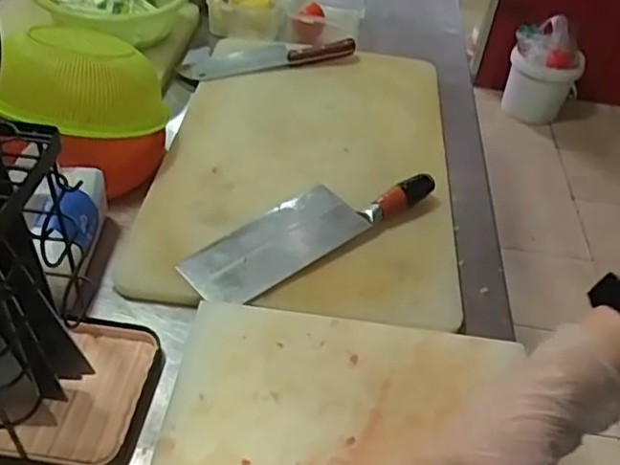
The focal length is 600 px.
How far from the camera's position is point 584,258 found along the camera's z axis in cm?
196.2

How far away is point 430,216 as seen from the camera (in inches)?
27.12

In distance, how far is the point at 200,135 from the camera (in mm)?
725

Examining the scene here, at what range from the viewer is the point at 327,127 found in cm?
77.7

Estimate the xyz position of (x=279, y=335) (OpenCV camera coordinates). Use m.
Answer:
(-0.026, 0.090, 0.525)

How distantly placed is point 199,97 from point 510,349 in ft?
1.626

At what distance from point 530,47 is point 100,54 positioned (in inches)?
65.58

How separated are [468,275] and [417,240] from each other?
0.066 m

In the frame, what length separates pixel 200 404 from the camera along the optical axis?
0.472 metres

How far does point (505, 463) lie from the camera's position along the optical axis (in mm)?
350

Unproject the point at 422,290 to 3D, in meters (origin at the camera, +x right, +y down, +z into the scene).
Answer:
(0.117, 0.060, 0.624)

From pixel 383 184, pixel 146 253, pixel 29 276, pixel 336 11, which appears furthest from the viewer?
pixel 336 11

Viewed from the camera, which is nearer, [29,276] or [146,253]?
[29,276]

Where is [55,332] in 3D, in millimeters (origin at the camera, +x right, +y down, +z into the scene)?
(-188, 74, 443)

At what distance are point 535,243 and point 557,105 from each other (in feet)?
1.767

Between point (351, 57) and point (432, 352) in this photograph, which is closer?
point (432, 352)

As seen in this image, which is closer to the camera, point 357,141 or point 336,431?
point 336,431

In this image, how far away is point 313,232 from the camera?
2.100 ft

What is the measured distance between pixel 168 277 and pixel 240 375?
0.484 ft

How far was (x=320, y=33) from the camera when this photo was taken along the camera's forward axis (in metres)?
0.906

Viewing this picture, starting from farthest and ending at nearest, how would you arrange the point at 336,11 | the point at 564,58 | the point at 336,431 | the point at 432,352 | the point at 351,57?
the point at 564,58
the point at 336,11
the point at 351,57
the point at 432,352
the point at 336,431

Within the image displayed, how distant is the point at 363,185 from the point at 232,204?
0.596ft

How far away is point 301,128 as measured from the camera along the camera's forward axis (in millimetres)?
768
